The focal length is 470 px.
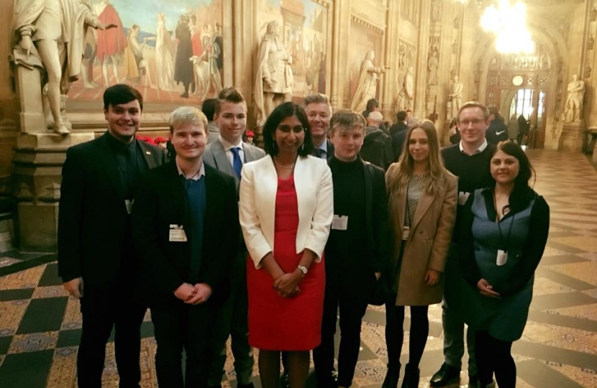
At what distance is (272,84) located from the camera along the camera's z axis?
10.5m

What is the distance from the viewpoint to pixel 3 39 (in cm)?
591

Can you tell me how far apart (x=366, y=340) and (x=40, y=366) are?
2366 mm

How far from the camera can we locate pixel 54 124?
19.6 feet

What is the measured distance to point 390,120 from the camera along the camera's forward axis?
19141 millimetres

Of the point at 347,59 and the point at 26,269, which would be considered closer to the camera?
the point at 26,269

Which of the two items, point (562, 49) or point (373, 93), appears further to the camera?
point (562, 49)

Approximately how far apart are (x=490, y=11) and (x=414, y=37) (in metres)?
6.29

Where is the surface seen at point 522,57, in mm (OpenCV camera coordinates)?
(12176, -7407, 25781)

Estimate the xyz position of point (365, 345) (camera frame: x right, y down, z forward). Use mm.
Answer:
(517, 1182, 3688)

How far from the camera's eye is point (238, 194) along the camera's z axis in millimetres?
2781

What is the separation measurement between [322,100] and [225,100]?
0.86 metres

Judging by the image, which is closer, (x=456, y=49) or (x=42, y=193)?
(x=42, y=193)

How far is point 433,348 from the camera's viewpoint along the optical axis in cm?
367

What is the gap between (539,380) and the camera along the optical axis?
126 inches

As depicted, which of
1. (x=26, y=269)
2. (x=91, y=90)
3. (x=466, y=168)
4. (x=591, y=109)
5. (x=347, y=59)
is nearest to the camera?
(x=466, y=168)

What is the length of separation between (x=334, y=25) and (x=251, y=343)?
13060 mm

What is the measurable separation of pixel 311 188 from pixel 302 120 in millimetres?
370

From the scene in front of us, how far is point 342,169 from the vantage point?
2779mm

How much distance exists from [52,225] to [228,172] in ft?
13.2

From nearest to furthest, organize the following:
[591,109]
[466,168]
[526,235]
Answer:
[526,235]
[466,168]
[591,109]

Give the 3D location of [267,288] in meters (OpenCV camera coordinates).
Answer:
(-0.16, 0.49, 2.47)

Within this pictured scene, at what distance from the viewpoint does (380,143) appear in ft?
18.6
